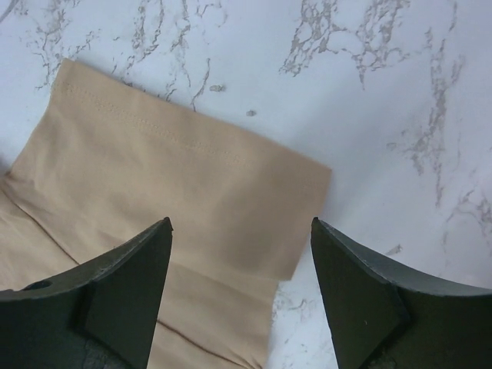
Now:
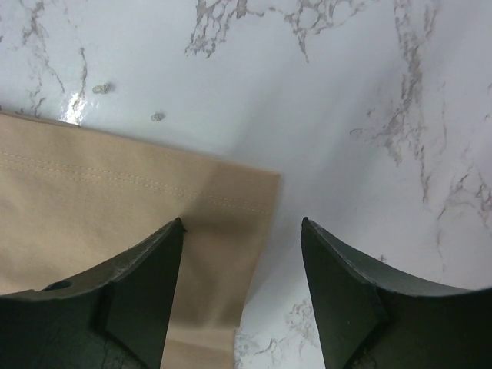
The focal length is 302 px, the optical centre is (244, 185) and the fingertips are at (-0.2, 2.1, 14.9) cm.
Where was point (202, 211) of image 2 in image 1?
[270, 186]
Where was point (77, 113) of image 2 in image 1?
[196, 102]
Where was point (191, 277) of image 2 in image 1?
[253, 236]
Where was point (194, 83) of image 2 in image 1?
[280, 93]
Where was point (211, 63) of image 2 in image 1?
[295, 81]
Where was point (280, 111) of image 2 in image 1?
[338, 121]
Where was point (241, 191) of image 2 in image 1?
[302, 176]
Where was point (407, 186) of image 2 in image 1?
[425, 192]
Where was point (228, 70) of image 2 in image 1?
[306, 87]
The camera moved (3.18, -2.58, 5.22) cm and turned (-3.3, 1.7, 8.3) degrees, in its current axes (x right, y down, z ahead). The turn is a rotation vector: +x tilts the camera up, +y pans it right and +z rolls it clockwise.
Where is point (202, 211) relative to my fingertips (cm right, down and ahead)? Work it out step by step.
Match in image 1: (270, 186)
Lens distortion: small
With the camera's turn undone = (270, 186) rotated by (3.3, -1.7, -8.3) degrees = (260, 166)
Parallax in x = 260 - 202 = 58 px
Pixels from centre = 260 - 244 = 16 px
Depth = (focal length * move right - pixels from centre * move ahead) / parallax = (302 * 3.18 - 16 * 5.22) / 58 = (960.36 - 83.52) / 58 = 876.84 / 58 = 15.1 cm
Right of the camera = (x - centre x) * depth / focal length = (202 - 244) * 15.1 / 302 = -2.1 cm
Down from the camera = (y - centre y) * depth / focal length = (211 - 185) * 15.1 / 302 = 1.3 cm
Offset = (right, down, depth) - fingertips = (-2.1, 1.3, 15.1) - (-0.2, 2.1, 14.9) = (-1.9, -0.8, 0.2) cm
If I closed now, would that point be between the fingertips? maybe
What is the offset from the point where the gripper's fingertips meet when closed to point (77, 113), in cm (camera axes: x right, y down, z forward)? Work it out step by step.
Match in image 1: (196, 102)
Lens distortion: small
With the camera's turn undone = (196, 102) rotated by (3.3, -1.7, -8.3) degrees = (173, 91)
Parallax in x = 173 - 77 = 96 px
Pixels from centre = 173 - 244 = -71 px
Depth = (focal length * move right - pixels from centre * move ahead) / parallax = (302 * 3.18 - (-71) * 5.22) / 96 = (960.36 - (-370.62)) / 96 = 1330.98 / 96 = 13.9 cm
Right of the camera = (x - centre x) * depth / focal length = (77 - 244) * 13.9 / 302 = -7.7 cm
Down from the camera = (y - centre y) * depth / focal length = (113 - 185) * 13.9 / 302 = -3.3 cm
Offset = (right, down, depth) - fingertips = (-7.7, -3.3, 13.9) - (-0.2, 2.1, 14.9) = (-7.5, -5.4, -1.0) cm
If I closed now, would that point be between the fingertips? no
